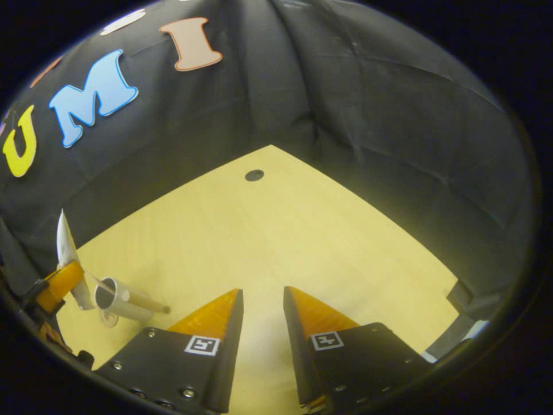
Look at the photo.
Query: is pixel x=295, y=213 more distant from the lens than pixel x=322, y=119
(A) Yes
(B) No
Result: B
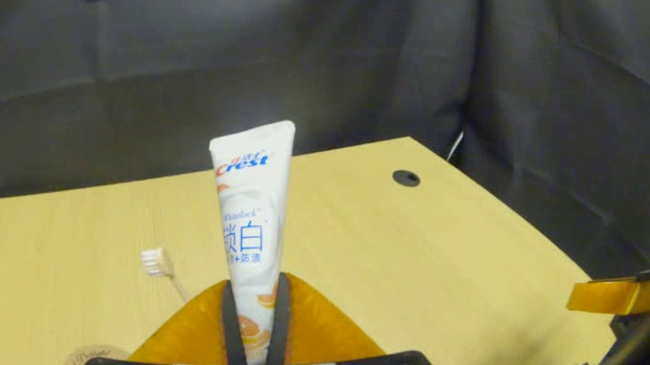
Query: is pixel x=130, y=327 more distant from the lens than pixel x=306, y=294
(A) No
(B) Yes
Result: B
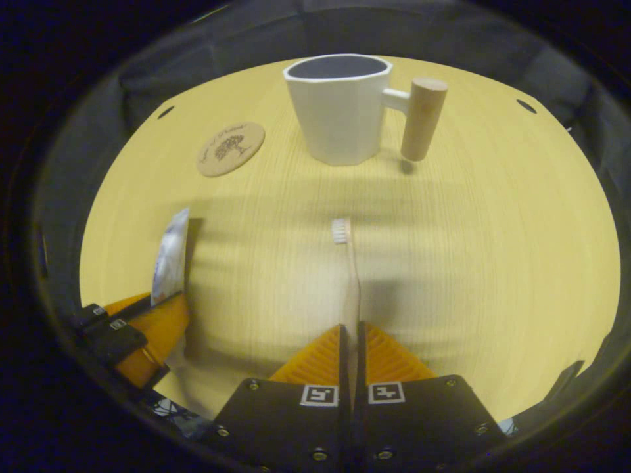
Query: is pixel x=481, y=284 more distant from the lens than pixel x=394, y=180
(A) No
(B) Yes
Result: A
